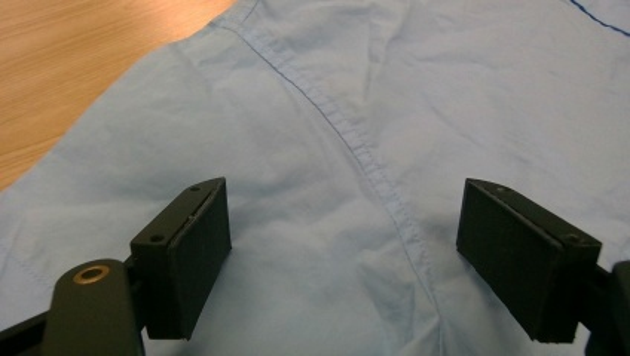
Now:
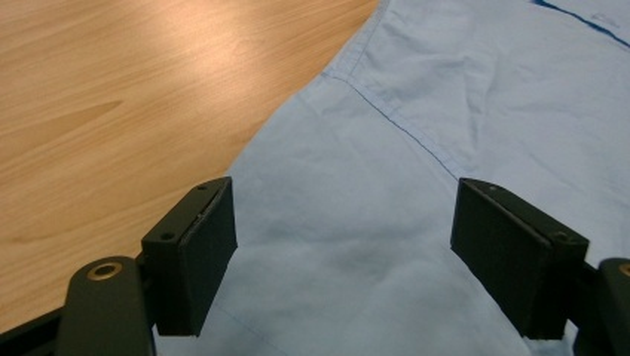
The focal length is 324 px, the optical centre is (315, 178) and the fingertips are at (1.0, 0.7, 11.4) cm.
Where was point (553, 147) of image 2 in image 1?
[457, 99]
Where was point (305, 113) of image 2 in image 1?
[174, 62]
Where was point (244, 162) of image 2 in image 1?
[93, 113]
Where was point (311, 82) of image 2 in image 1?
[194, 32]
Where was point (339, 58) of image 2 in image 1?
[234, 7]
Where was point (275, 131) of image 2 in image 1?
[135, 80]
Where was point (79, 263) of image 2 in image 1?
out of view
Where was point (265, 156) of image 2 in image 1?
[117, 107]
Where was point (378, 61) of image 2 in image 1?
[274, 10]
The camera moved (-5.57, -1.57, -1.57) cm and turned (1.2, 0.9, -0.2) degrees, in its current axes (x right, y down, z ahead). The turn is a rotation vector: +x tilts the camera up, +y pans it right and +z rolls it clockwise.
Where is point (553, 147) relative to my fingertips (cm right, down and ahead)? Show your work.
Same point in image 1: (457, 99)
Lens distortion: small
Without the rotation = (457, 99) rotated by (-1.2, -0.9, 0.2) degrees = (451, 107)
Disparity in x = 451 − 553 = -102 px
Pixels from centre = 451 − 315 = 136 px
Depth = (focal length × move right − pixels from centre × move ahead) / disparity = (324 × (-5.57) − 136 × (-1.57)) / (-102) = (-1804.68 − (-213.52)) / (-102) = -1591.16 / (-102) = 15.6 cm
Right of the camera = (x − centre x) × depth / focal length = (553 − 315) × 15.6 / 324 = 11.5 cm
Down from the camera = (y − centre y) × depth / focal length = (147 − 178) × 15.6 / 324 = -1.5 cm
Offset = (right, down, depth) − fingertips = (11.5, -1.5, 15.6) − (1.0, 0.7, 11.4) = (10.5, -2.2, 4.2) cm
Between the fingers? no
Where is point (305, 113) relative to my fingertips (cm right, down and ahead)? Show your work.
Same point in image 1: (174, 62)
Lens distortion: small
Without the rotation = (174, 62) rotated by (-1.2, -0.9, 0.2) degrees = (169, 68)
Disparity in x = 169 − 305 = -136 px
Pixels from centre = 169 − 315 = -146 px
Depth = (focal length × move right − pixels from centre × move ahead) / disparity = (324 × (-5.57) − (-146) × (-1.57)) / (-136) = (-1804.68 − 229.22) / (-136) = -2033.9 / (-136) = 15.0 cm
Right of the camera = (x − centre x) × depth / focal length = (305 − 315) × 15.0 / 324 = -0.5 cm
Down from the camera = (y − centre y) × depth / focal length = (113 − 178) × 15.0 / 324 = -3.0 cm
Offset = (right, down, depth) − fingertips = (-0.5, -3.0, 15.0) − (1.0, 0.7, 11.4) = (-1.5, -3.7, 3.6) cm
Between the fingers? no
